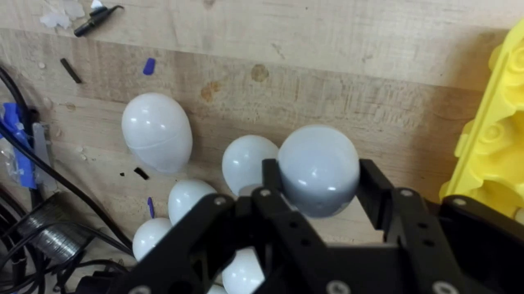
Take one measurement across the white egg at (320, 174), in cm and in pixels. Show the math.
Physical span ≈ 4.8 cm
Endpoints: (310, 125), (330, 216)
Span in pixels = sqrt((330 - 310)^2 + (216 - 125)^2) = 93 px
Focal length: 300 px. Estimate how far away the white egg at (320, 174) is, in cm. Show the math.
Depth = focal length * physical span / span in pixels = 300 * 4.8 / 93 = 15.5 cm
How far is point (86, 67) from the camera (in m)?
0.232
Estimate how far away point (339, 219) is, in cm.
25.6
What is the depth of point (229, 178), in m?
0.206
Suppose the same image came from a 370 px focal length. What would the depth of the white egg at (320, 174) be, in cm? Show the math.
Depth = focal length * physical span / span in pixels = 370 * 4.8 / 93 = 19.1 cm
